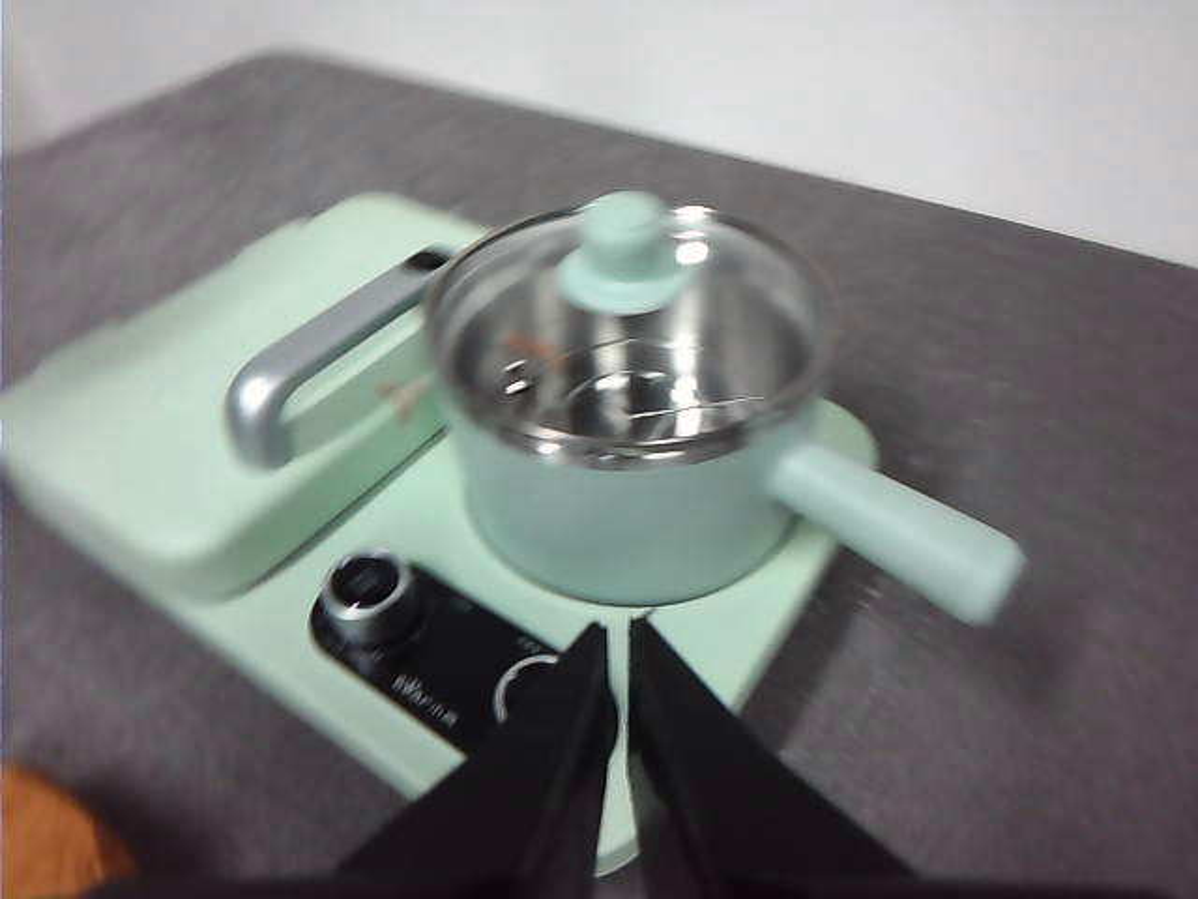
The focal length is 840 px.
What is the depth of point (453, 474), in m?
0.386
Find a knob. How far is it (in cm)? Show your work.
Pixel: (371, 604)
Opposite edges: (320, 607), (414, 590)
Apparent size = sqrt((414 - 320)**2 + (607 - 590)**2) = 96 px
True size ~ 3.4 cm
Distance = focal length * true size / apparent size = 840 * 3.4 / 96 = 29.8 cm
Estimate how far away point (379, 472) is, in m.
0.377
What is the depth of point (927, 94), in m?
0.611
